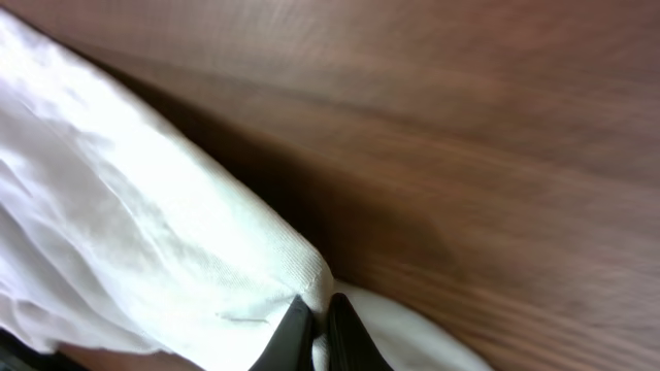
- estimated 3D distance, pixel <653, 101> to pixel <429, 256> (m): 0.07
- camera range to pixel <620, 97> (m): 0.08
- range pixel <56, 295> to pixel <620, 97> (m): 0.29
